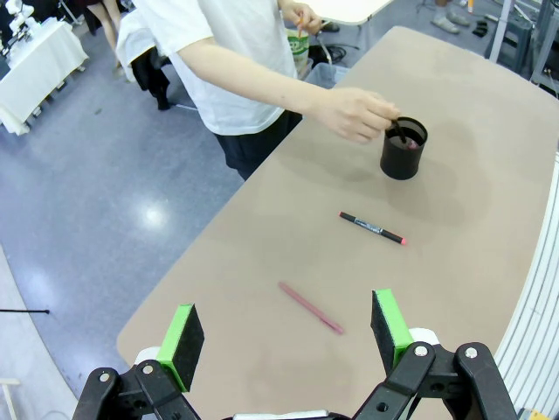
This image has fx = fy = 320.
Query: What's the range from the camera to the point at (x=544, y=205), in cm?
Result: 52.1 cm
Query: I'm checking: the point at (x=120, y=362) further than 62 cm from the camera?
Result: yes
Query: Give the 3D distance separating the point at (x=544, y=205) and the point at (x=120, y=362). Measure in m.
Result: 1.901 m
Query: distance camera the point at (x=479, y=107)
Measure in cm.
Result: 66.4 cm
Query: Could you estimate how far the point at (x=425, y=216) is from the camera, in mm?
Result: 567 mm
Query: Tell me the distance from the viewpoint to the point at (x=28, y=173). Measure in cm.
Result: 237.8 cm
